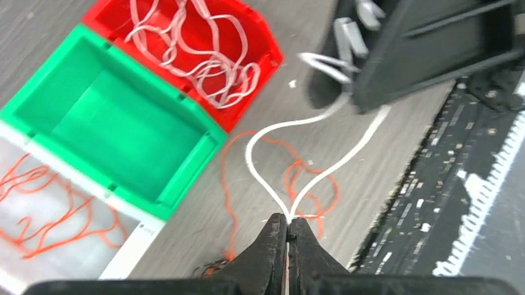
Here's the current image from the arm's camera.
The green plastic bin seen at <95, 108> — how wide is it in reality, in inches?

4.7

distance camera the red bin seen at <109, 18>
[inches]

14.5

